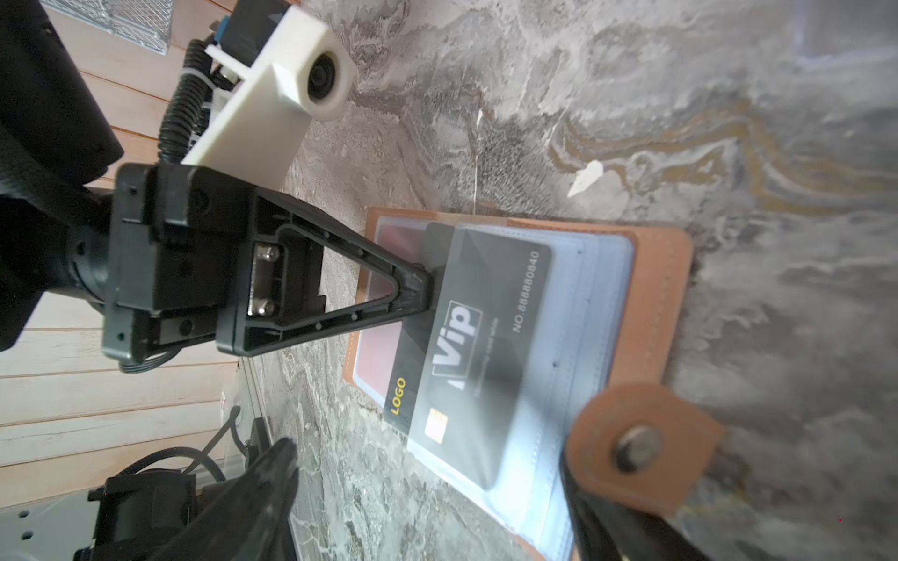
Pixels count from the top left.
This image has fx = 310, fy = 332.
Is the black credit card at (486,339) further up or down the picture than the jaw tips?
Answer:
up
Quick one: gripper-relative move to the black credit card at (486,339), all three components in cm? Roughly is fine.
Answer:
2 cm to the right, then 2 cm up, then 3 cm forward
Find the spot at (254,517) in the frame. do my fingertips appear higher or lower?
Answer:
higher
